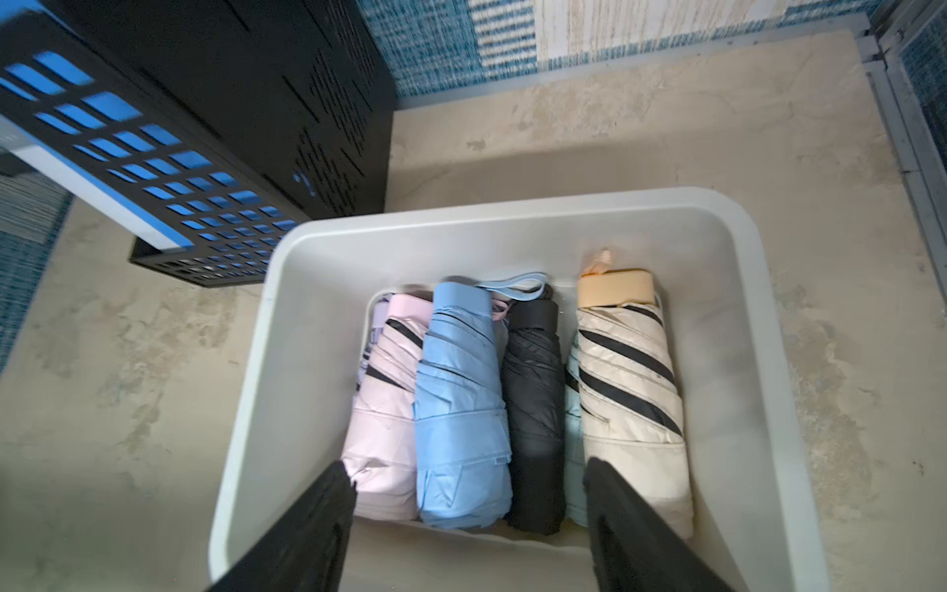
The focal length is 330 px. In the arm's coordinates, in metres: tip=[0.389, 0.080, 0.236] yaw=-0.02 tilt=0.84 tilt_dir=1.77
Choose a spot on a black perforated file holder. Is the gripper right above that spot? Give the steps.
Black perforated file holder: pixel (225, 107)
Going straight down, the gripper lands at: (521, 449)
Error right in the image: about -0.159 m
Error up in the image: about 0.183 m
Image right, in the arm's axes = (cos(yaw), sin(yaw)) = (cos(-0.02), sin(-0.02)) = (1.000, -0.020)
Image up, in the arm's axes = (-sin(yaw), cos(yaw)) = (0.020, 1.000)
Move = error right * image right + error up * image up = -0.159 * (1.000, -0.020) + 0.183 * (0.020, 1.000) = (-0.155, 0.186) m
Target = tip + move = (0.389, 0.080) + (-0.155, 0.186) = (0.234, 0.266) m
Length of the move = sqrt((-0.155)^2 + 0.186^2) = 0.242 m
Lined up (within 0.02 m)? 0.242 >= 0.02, so no
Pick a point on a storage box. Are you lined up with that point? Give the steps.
Storage box: pixel (682, 233)
Going straight down, the gripper lands at: (521, 449)
Error right in the image: about 0.105 m
Error up in the image: about 0.114 m
Image right, in the arm's axes = (cos(yaw), sin(yaw)) = (cos(-0.02), sin(-0.02)) = (1.000, -0.020)
Image up, in the arm's axes = (-sin(yaw), cos(yaw)) = (0.020, 1.000)
Move = error right * image right + error up * image up = 0.105 * (1.000, -0.020) + 0.114 * (0.020, 1.000) = (0.107, 0.112) m
Target = tip + move = (0.389, 0.080) + (0.107, 0.112) = (0.496, 0.192) m
Length of the move = sqrt(0.107^2 + 0.112^2) = 0.155 m
Lined up (within 0.02 m)? 0.155 >= 0.02, so no
